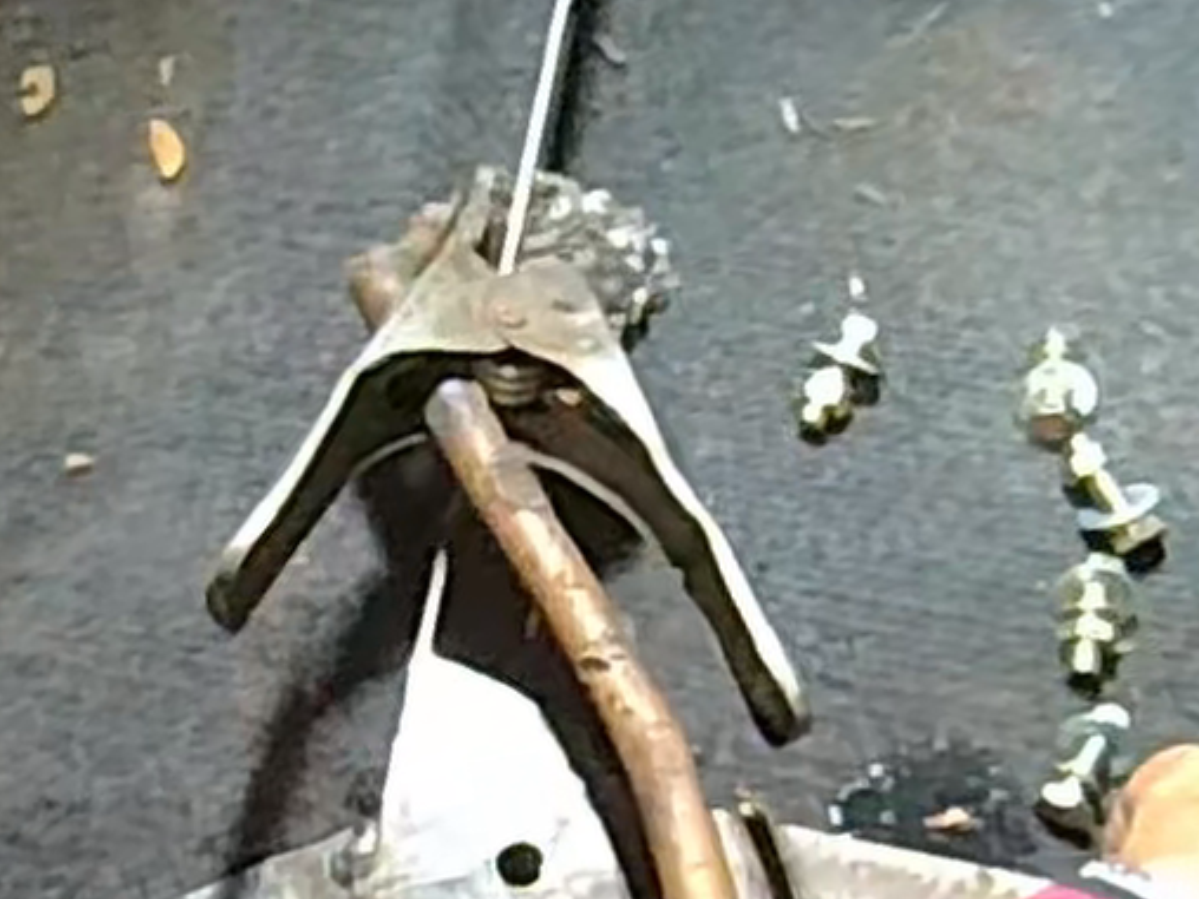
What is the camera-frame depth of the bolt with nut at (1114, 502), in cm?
44.8
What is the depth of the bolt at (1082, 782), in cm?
42.7
